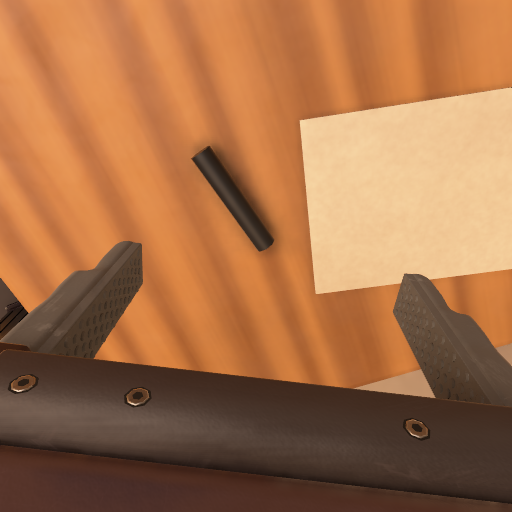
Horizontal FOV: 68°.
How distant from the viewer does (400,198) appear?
282 millimetres

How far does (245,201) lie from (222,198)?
17 mm

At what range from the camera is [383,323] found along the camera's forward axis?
1.098 feet

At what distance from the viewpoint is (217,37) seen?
23.7 cm

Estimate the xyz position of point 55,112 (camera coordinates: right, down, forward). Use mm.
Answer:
(-136, -97, 256)

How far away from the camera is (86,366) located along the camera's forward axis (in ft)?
0.241

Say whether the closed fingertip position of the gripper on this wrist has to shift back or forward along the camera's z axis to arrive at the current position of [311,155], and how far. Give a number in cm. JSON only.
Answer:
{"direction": "forward", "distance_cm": 10.4}

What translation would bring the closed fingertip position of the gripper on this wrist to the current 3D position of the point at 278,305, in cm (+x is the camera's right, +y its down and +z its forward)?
(1.3, 3.3, 16.2)

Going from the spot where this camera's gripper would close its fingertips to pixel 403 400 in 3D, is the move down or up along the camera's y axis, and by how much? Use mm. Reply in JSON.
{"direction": "down", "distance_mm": 19}

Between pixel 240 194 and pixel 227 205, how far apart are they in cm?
1.2

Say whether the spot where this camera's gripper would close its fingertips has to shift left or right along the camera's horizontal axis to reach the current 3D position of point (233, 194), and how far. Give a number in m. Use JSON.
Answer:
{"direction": "left", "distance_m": 0.022}

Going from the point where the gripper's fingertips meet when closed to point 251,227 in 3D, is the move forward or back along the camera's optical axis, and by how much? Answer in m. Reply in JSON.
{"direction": "forward", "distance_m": 0.113}

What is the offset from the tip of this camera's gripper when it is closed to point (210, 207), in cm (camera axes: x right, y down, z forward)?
(-4.1, -4.6, 12.3)

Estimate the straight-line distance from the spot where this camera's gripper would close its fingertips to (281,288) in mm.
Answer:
156

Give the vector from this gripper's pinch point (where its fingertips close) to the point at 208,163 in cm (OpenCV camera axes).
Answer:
(-3.8, -7.2, 9.3)

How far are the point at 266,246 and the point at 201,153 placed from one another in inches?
3.22

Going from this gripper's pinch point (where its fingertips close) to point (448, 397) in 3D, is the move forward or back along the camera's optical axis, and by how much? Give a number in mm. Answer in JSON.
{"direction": "back", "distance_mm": 50}

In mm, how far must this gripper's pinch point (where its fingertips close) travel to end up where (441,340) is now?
70

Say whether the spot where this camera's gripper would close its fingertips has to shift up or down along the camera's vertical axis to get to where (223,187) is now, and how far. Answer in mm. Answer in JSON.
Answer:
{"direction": "up", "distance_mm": 57}

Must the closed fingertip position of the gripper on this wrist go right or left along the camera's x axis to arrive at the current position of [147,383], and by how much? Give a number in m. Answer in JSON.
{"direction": "left", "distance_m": 0.027}
